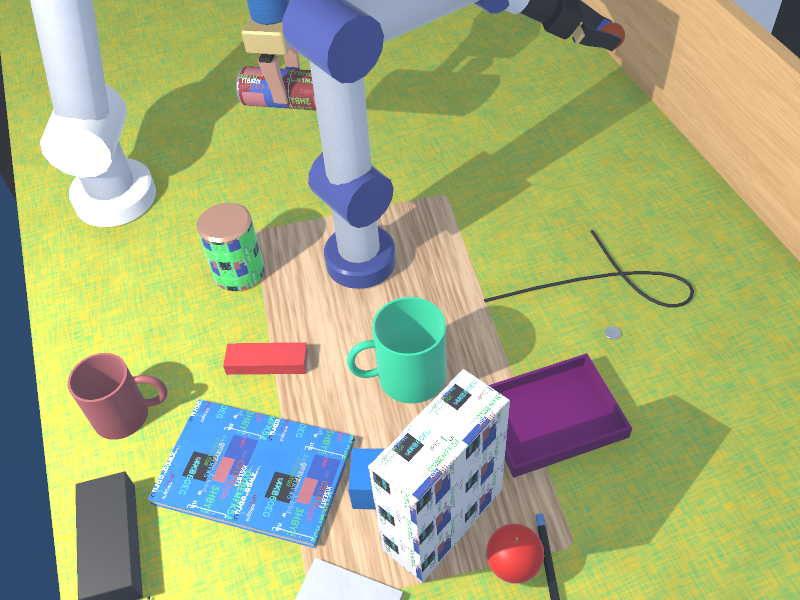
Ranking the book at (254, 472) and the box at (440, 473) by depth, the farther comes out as the book.
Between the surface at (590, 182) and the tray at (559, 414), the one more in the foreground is the tray at (559, 414).
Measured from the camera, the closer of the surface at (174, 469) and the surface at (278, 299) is the surface at (174, 469).
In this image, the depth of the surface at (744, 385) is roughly 105.2 centimeters.
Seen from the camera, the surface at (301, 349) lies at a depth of 109.8 centimeters.
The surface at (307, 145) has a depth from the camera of 138.2 centimeters.
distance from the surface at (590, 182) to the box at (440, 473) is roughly 66.9 centimeters
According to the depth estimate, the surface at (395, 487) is 77.2 centimeters from the camera.
